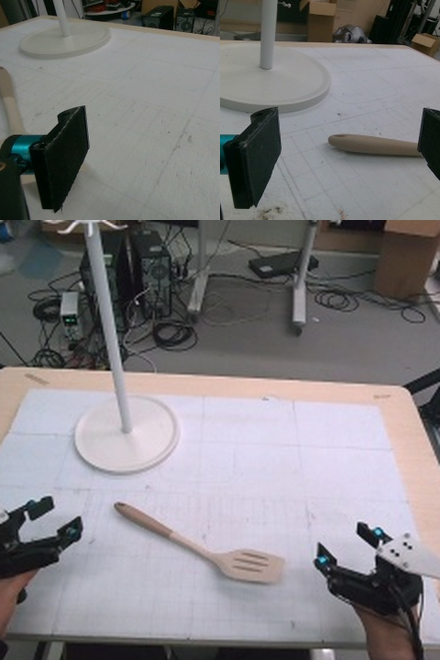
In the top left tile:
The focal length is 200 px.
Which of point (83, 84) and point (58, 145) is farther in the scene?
point (83, 84)

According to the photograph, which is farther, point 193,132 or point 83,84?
point 83,84

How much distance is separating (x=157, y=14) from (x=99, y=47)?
61.01 inches

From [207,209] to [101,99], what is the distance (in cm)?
19.2

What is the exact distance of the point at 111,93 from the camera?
299 millimetres

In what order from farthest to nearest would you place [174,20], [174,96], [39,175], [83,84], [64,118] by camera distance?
[174,20]
[83,84]
[174,96]
[64,118]
[39,175]

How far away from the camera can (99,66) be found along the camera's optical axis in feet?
1.230

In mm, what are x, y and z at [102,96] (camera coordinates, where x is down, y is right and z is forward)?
(-20, -10, 297)

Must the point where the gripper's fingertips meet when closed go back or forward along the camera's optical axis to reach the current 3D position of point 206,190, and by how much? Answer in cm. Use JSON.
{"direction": "forward", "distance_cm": 5.4}

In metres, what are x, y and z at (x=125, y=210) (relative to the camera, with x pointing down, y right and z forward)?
(0.083, 0.013, 0.165)

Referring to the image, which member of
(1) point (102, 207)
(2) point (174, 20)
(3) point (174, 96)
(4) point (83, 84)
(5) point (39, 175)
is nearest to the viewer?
(5) point (39, 175)

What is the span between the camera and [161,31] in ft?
1.592

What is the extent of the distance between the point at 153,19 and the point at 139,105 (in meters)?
1.671

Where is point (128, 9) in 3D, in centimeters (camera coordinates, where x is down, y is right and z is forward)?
(-156.8, 29.8, 308.5)

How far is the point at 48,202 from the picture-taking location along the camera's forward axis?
0.232 ft

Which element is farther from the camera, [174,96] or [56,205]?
[174,96]

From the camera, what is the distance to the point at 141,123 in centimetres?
24.1

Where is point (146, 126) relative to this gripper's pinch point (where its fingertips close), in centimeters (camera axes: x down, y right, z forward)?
(1.3, 1.9, 12.6)

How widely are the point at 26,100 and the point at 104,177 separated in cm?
18.8

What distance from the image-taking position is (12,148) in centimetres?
8.3

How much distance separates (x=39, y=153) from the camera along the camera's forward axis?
0.067 meters

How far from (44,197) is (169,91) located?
0.810ft

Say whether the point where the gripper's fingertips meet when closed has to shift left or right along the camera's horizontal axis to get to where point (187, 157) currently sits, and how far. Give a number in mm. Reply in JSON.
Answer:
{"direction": "right", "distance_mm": 53}

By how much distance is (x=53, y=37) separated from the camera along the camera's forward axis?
1.638ft

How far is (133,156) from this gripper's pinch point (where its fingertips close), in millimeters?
105

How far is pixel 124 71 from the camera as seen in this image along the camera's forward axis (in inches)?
13.66

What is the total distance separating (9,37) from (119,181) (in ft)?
1.754
